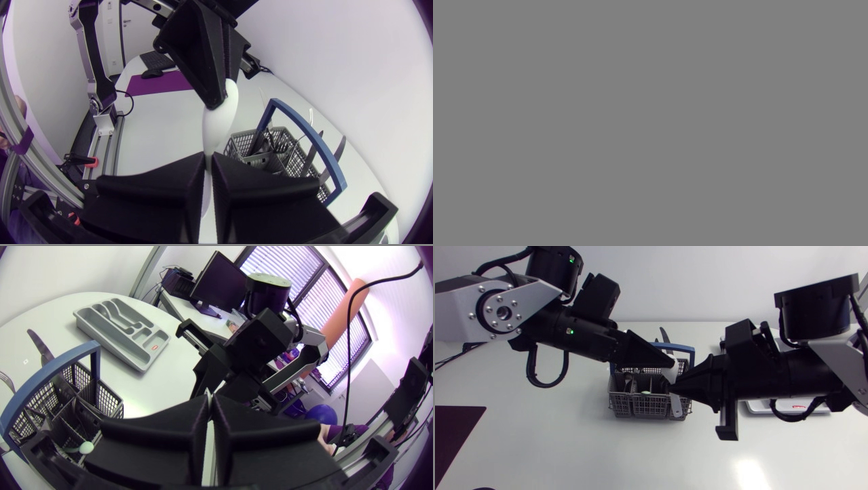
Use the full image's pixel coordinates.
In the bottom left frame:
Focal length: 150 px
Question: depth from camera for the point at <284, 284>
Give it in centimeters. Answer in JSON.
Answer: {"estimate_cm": 17.0}

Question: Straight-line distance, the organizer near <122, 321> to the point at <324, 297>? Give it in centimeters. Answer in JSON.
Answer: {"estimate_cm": 292.2}

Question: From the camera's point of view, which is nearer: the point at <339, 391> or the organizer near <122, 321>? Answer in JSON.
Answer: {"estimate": "organizer near <122, 321>"}

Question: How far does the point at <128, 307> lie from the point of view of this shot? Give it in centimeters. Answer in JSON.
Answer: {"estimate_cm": 62.5}

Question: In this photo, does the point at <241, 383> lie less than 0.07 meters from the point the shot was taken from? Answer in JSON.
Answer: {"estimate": false}

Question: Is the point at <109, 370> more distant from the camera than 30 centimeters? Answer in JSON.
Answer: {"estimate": true}

